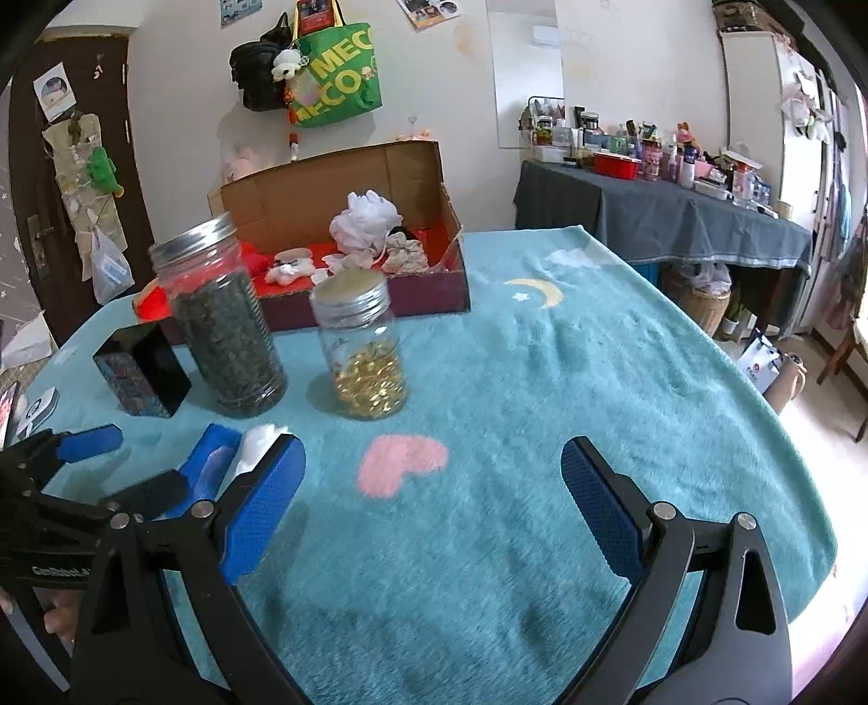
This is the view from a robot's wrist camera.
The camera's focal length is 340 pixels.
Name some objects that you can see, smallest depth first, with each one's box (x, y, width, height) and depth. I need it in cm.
1. glass jar: [149, 214, 137, 202], 14.9 cm
2. glass jar: [310, 268, 97, 151], 16.5 cm
3. white plastic bag: [329, 190, 74, 66], 38.9 cm
4. cardboard box: [209, 141, 261, 189], 45.6 cm
5. red plastic container: [594, 153, 46, 27], 82.5 cm
6. glass jar: [641, 140, 21, 41], 83.3 cm
7. wicker basket: [661, 270, 69, 67], 95.5 cm

